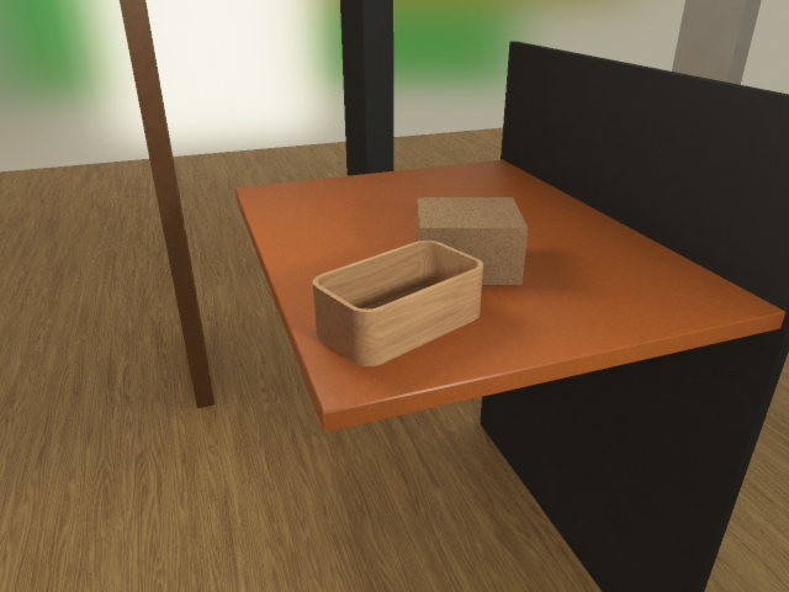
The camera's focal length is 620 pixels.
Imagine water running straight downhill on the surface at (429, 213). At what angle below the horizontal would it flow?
0 degrees.
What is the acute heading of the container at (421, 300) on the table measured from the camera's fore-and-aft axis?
50 degrees.
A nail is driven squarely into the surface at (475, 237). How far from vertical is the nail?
90 degrees.
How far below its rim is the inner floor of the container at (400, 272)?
7.2 cm.
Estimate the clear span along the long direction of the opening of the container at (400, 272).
20.9 cm.
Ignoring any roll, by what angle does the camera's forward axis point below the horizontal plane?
28 degrees.
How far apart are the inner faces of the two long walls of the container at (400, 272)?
11.5 cm.
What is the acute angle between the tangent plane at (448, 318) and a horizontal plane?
90 degrees.
